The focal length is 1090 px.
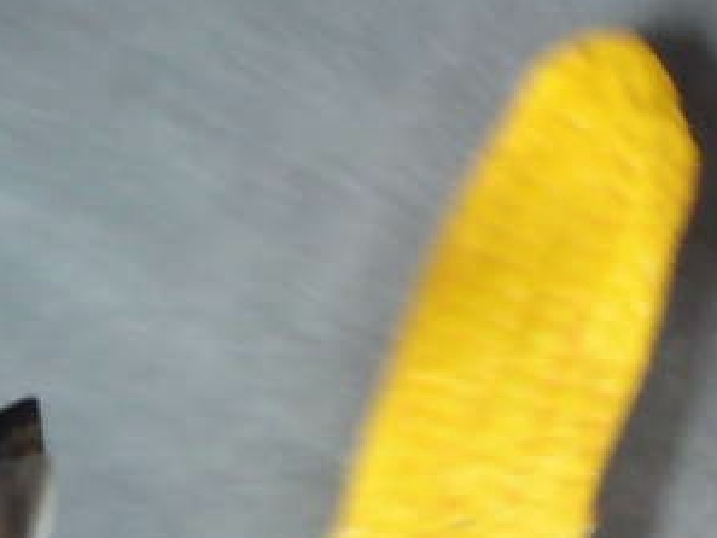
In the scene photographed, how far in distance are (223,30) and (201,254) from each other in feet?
0.149

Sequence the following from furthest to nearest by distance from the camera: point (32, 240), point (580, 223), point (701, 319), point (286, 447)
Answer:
1. point (32, 240)
2. point (286, 447)
3. point (701, 319)
4. point (580, 223)

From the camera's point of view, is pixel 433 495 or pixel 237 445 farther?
pixel 237 445

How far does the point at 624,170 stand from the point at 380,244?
0.206 ft

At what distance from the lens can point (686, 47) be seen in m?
0.188

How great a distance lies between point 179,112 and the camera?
0.222m

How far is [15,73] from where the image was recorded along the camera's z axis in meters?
0.236

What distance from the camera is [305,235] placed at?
0.212 metres

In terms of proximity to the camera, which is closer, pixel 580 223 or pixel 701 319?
pixel 580 223

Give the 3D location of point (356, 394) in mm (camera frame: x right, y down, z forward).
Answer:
(0, 24, 208)

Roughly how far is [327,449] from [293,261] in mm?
37

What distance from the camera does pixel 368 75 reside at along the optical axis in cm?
20.8

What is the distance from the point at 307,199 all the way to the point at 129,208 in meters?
0.039

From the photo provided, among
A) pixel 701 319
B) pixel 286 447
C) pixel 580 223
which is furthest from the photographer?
pixel 286 447

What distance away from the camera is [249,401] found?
21.6 cm

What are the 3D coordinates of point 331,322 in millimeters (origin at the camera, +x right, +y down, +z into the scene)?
(-5, 10, 210)

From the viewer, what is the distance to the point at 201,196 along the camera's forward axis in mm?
220

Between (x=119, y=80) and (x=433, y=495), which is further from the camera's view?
(x=119, y=80)

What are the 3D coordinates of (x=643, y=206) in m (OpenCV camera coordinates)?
(0.041, -0.009, 0.156)

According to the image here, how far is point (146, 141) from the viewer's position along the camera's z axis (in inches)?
8.85

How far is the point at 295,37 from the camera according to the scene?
214 millimetres

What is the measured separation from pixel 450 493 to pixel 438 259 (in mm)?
35
